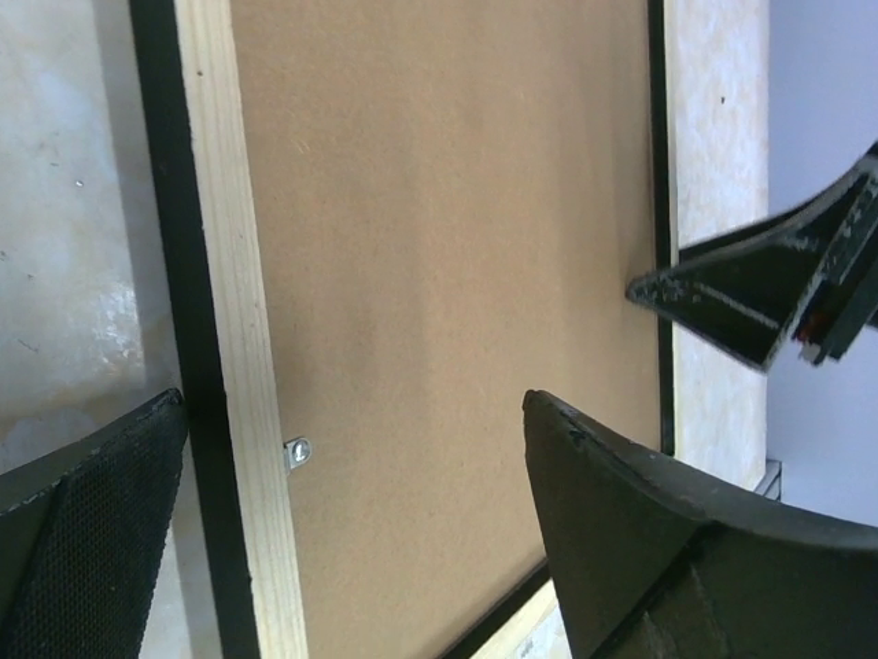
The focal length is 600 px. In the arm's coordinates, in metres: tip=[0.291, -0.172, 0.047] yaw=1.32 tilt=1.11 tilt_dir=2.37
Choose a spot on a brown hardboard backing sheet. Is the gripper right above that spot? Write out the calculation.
Brown hardboard backing sheet: at (449, 113)
Where the gripper would land: (277, 397)
Offset right in the picture ≈ 0.082 m
Offset up in the picture ≈ 0.106 m
Picture right, in the arm's axes = (cos(yaw), sin(yaw)) = (cos(1.32), sin(1.32)) = (0.248, 0.969)
Picture up, in the arm's axes = (-sin(yaw), cos(yaw)) = (-0.969, 0.248)
Move = offset right · picture right + offset up · picture up = 0.082 · (0.248, 0.969) + 0.106 · (-0.969, 0.248) = (-0.082, 0.106) m
Goal = tip + move = (0.291, -0.172) + (-0.082, 0.106) = (0.209, -0.066) m
Length of the move = √((-0.082)² + 0.106²) = 0.134 m
Lined up (within 0.02 m)? 0.134 ≥ 0.02, so no
